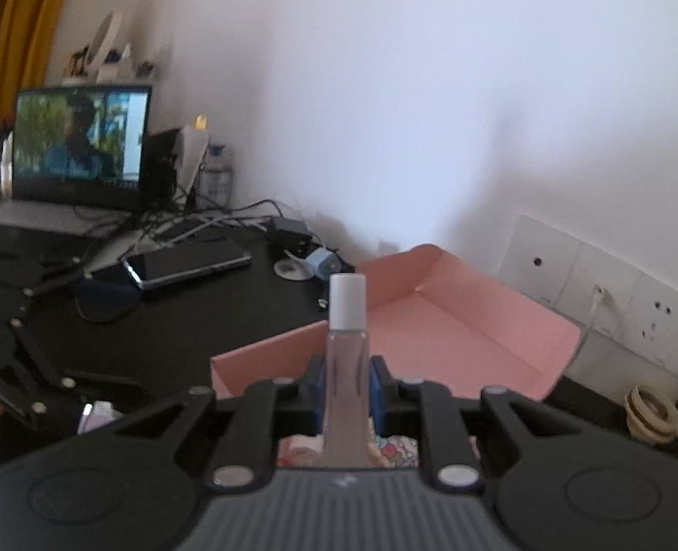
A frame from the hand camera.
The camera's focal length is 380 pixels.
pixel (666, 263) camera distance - 30.9 cm.
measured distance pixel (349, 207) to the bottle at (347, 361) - 48.2 cm.
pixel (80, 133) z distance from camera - 57.7 cm.
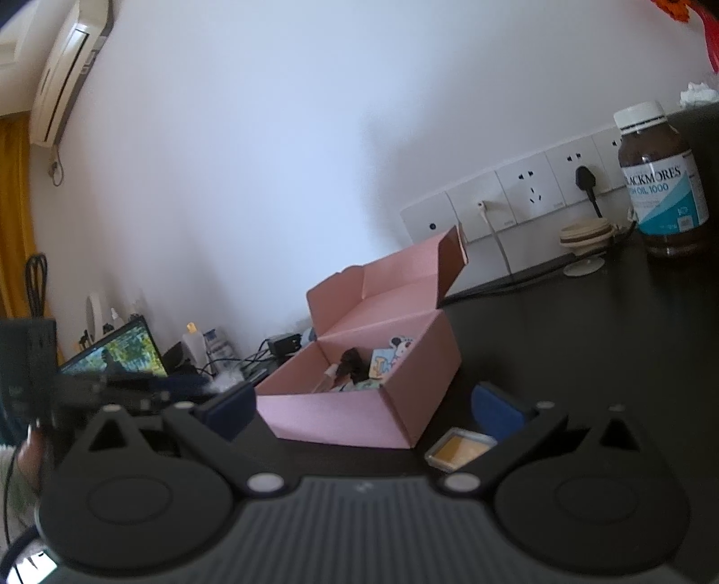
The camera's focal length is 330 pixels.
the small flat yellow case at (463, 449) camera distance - 19.0 cm.
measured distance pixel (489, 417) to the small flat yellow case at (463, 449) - 10.3 cm.
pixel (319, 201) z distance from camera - 58.6 cm.
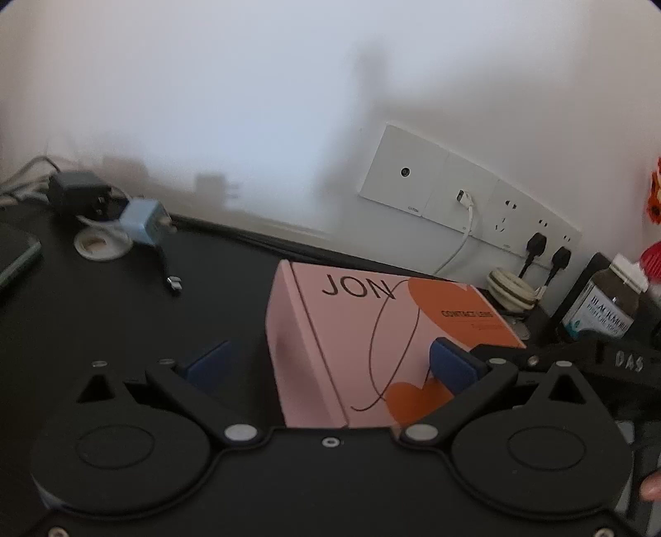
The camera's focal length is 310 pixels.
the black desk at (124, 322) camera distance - 17.0 cm.
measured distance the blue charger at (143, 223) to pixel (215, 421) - 20.5 cm.
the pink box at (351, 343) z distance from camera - 14.7 cm.
